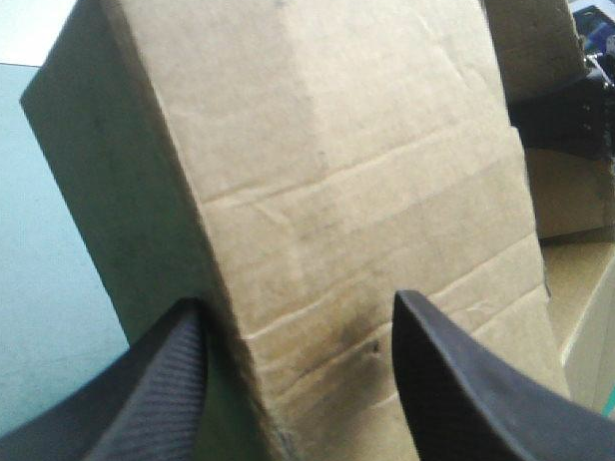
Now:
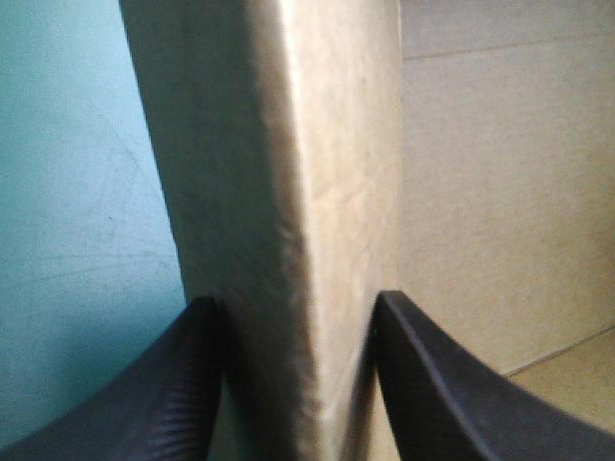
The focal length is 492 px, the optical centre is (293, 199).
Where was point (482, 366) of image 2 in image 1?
on the gripper
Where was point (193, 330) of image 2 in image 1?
on the gripper
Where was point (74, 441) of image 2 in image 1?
on the gripper
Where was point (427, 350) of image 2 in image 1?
on the gripper
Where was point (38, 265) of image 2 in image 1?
out of view
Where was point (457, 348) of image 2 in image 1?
on the gripper
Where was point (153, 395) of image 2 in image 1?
on the gripper
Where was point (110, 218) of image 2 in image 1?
out of view
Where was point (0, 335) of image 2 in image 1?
out of view
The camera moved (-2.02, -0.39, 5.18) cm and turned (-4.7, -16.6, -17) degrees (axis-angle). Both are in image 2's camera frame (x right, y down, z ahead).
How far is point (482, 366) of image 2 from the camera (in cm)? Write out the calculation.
In image 1: it moves with the camera, so can't triangulate
Estimated depth ~ 8.3 cm
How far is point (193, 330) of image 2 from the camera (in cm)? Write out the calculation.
In image 1: it moves with the camera, so can't triangulate
Estimated depth ~ 9.7 cm
